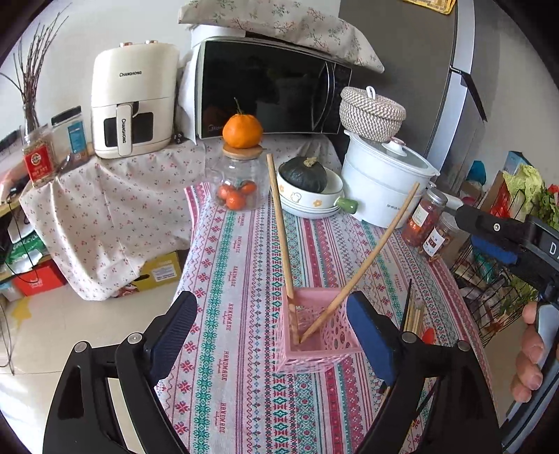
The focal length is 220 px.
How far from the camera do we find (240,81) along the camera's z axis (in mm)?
401

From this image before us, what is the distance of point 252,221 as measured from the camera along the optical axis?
0.445 meters

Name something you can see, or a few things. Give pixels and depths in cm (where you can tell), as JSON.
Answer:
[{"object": "wire rack", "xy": [500, 279]}, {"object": "white pot", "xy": [382, 189], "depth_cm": 41.6}, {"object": "pink perforated basket", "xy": [316, 334]}, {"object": "glass jar", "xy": [241, 182]}, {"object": "dark squash", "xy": [307, 187], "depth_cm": 43.2}]

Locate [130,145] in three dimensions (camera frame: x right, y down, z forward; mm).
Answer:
(-312, -197, 363)

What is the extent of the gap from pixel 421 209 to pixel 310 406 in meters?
0.457

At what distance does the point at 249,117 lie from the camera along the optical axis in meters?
0.379

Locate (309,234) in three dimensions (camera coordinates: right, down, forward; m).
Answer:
(0.074, -0.002, 0.439)

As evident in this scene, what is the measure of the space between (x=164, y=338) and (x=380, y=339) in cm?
8.9

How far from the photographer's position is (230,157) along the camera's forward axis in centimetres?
40.4

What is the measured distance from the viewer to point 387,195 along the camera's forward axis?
42.0cm

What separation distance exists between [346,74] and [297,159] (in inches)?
15.19

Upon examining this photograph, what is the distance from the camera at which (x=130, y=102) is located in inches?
13.21

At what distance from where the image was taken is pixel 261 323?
0.287 m

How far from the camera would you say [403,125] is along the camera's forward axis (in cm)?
58.8

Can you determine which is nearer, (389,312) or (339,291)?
(339,291)

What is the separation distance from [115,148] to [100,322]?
1.729ft

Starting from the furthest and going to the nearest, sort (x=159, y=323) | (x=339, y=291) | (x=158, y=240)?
(x=158, y=240) > (x=339, y=291) > (x=159, y=323)

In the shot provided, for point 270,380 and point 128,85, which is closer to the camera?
point 270,380
